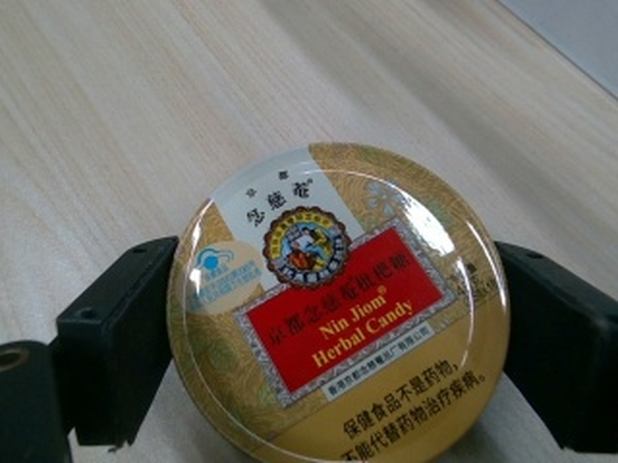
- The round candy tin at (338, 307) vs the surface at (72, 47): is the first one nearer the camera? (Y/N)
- Y
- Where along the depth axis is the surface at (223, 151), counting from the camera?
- Around 12.3 cm
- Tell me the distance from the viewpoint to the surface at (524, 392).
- Around 8.0 cm
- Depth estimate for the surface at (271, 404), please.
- Around 6.7 cm
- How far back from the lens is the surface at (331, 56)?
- Around 13.4 cm
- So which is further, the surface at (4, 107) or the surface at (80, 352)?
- The surface at (4, 107)
